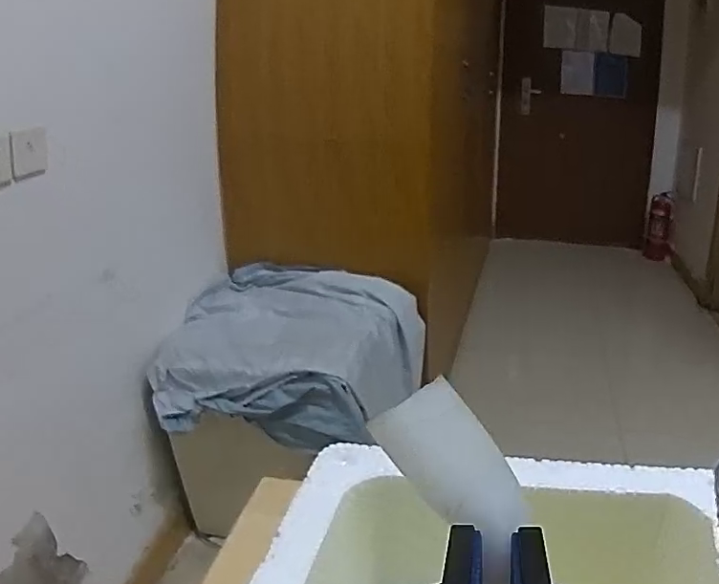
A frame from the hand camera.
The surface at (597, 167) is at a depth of 365 centimeters.
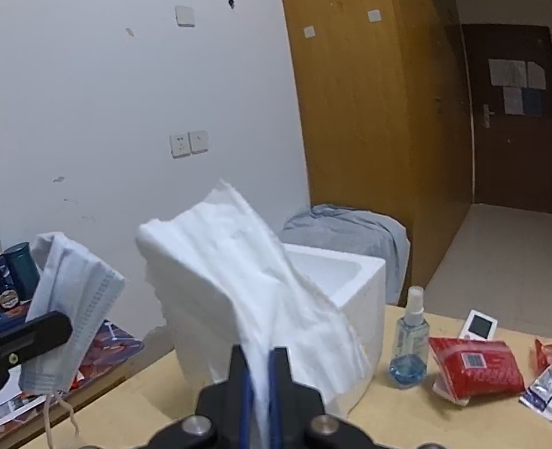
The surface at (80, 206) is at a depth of 98 centimeters.
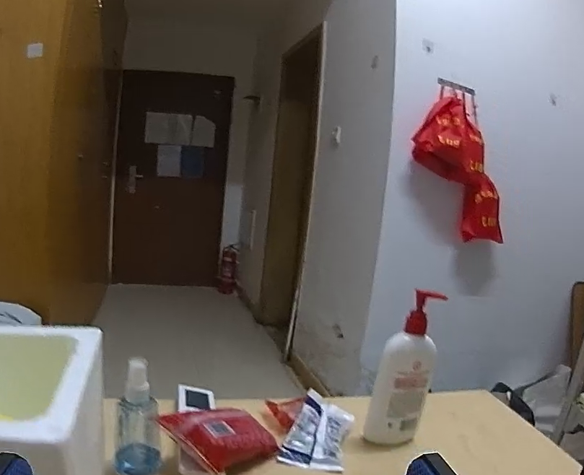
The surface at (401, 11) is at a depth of 166 centimeters.
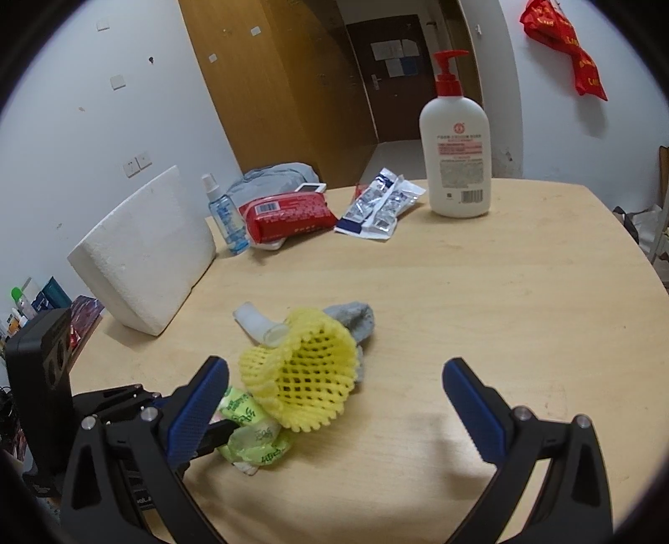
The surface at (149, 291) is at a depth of 26 centimeters.
